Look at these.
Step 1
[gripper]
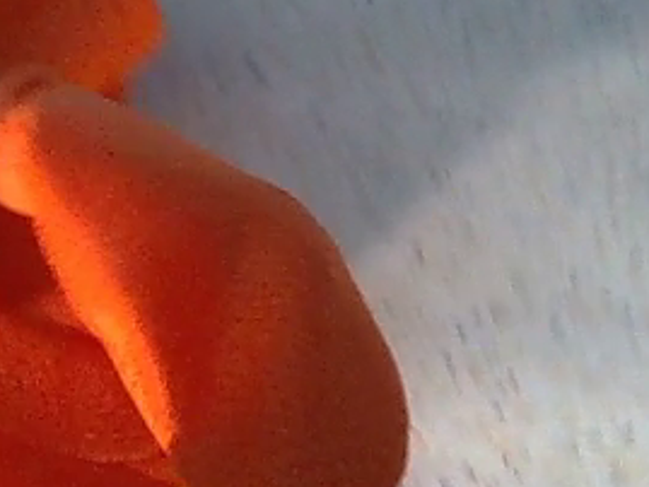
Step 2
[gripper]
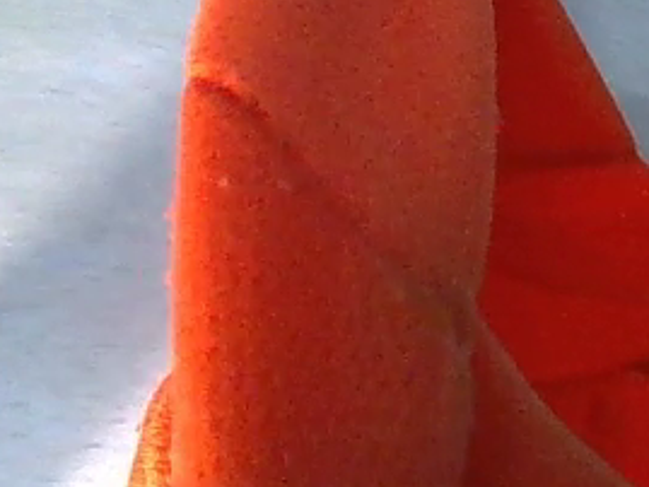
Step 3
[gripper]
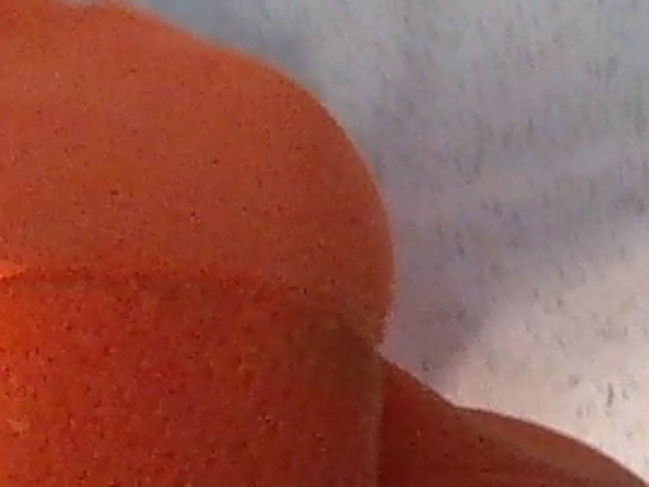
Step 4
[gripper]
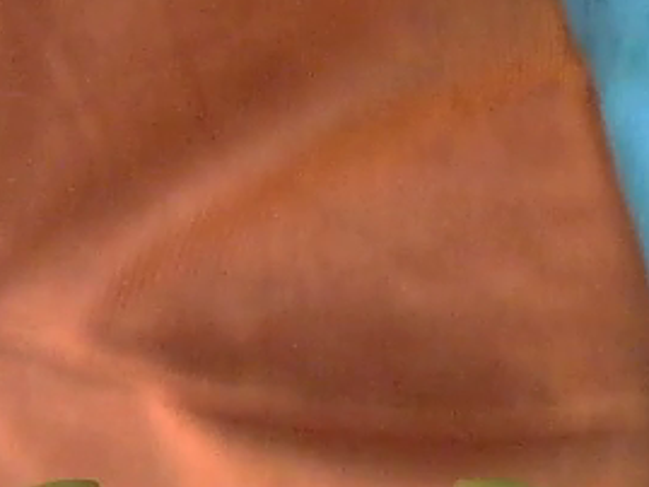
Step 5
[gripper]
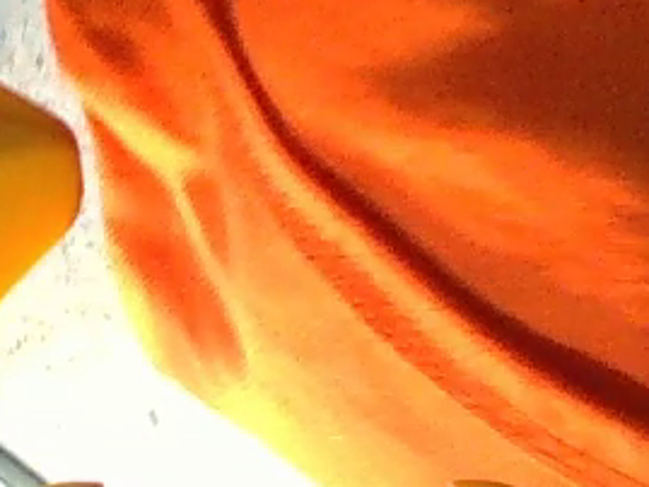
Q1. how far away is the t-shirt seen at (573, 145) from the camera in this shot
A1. roughly 4.6 in

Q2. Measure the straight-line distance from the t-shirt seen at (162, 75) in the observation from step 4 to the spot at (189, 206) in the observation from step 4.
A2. roughly 0.9 in

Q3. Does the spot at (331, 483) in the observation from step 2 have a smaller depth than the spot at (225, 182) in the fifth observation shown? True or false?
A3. true

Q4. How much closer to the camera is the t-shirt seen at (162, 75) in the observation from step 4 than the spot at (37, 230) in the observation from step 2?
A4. 15.4 in

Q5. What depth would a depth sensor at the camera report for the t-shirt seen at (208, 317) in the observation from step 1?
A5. roughly 3.3 in

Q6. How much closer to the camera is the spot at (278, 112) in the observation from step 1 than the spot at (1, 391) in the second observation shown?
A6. 11.0 in

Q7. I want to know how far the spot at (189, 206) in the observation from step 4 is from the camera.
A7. roughly 6.3 in

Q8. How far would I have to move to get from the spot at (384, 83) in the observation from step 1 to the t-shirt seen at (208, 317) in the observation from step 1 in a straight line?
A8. roughly 6.2 in

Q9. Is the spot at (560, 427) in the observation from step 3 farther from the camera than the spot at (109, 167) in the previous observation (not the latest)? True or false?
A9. true

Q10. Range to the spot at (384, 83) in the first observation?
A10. roughly 9.1 in

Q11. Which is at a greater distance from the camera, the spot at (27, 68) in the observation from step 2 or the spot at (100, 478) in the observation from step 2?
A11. the spot at (27, 68) in the observation from step 2

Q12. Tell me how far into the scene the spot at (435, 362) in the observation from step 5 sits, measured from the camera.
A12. roughly 5.6 in

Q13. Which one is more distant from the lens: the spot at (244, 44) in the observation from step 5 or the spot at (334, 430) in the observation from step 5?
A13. the spot at (334, 430) in the observation from step 5

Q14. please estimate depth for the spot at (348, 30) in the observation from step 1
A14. roughly 9.3 in

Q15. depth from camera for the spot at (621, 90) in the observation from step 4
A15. roughly 5.8 in

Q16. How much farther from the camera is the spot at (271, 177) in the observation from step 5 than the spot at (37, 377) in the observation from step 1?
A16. 0.9 in

